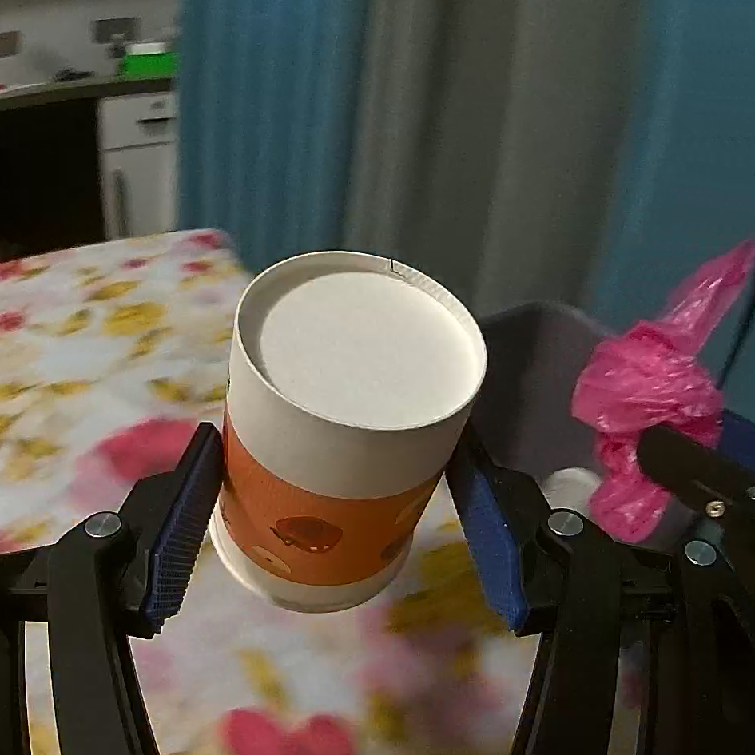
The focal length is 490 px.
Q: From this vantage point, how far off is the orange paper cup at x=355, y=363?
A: 9.5 cm.
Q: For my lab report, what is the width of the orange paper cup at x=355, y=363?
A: 4.8 cm.
